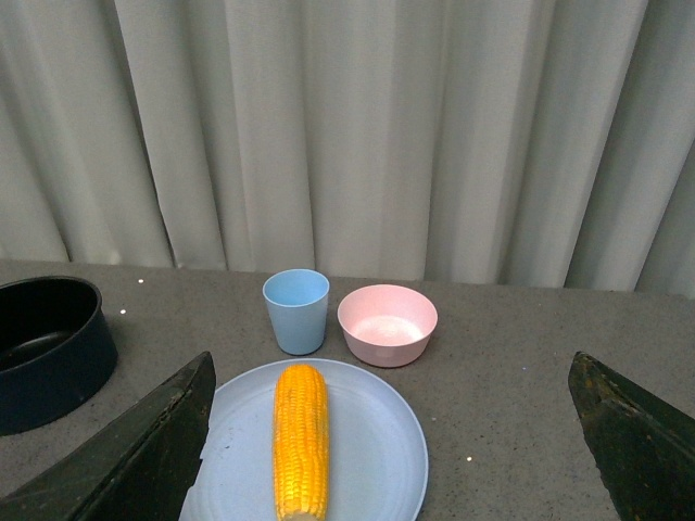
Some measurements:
The vertical component of the plate at 375,456's offset from the gripper axis, in the wrist image, is 11 inches down.
Right now, the corn at 301,440 is 12 inches from the gripper tips.
